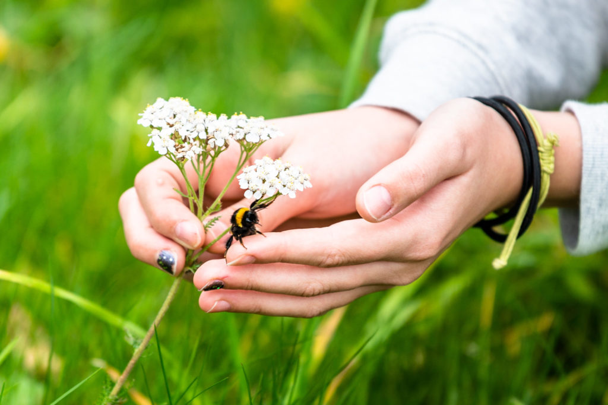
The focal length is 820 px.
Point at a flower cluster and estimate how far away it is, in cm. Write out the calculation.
Location: (199, 129)
Edge pixels: (137, 123), (282, 133)
Apparent size = sqrt((282 - 137)**2 + (133 - 123)**2) = 145 px
True size ~ 5.5 cm
Distance = focal length * true size / apparent size = 820 * 5.5 / 145 = 31.1 cm
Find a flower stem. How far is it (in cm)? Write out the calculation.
Location: (145, 341)
Edge pixels: (108, 403), (181, 278)
Apparent size = sqrt((181 - 108)**2 + (403 - 278)**2) = 145 px
True size ~ 5.5 cm
Distance = focal length * true size / apparent size = 820 * 5.5 / 145 = 31.1 cm
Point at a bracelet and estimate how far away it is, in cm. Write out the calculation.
Location: (531, 173)
Edge pixels: (506, 264), (528, 110)
Apparent size = sqrt((528 - 506)**2 + (264 - 110)**2) = 156 px
True size ~ 7.1 cm
Distance = focal length * true size / apparent size = 820 * 7.1 / 156 = 37.3 cm
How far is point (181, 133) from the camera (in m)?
0.303
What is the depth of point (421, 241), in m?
0.339
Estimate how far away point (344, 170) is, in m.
0.378
